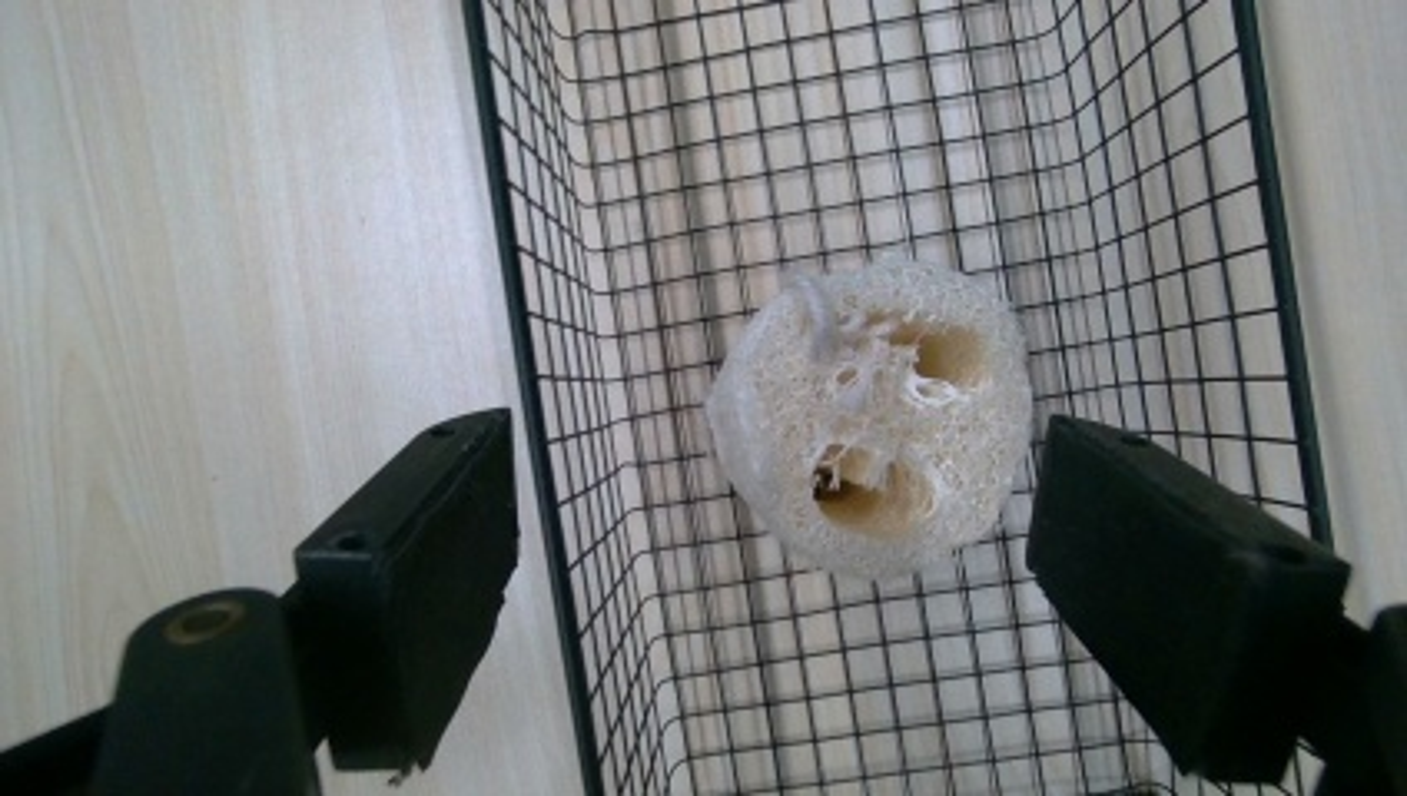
distance from camera to the pale loofah sponge (cm) ... 13.4
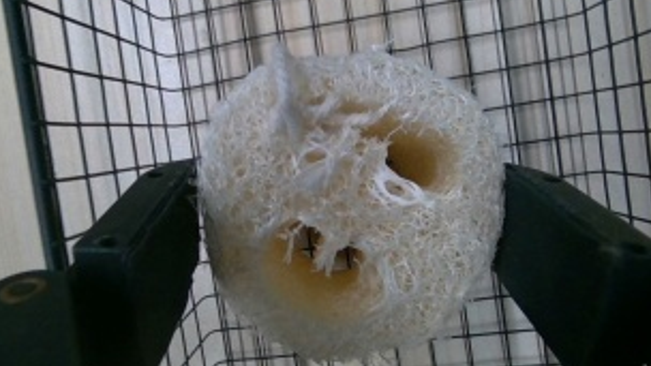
distance from camera to the pale loofah sponge (cm) ... 7.3
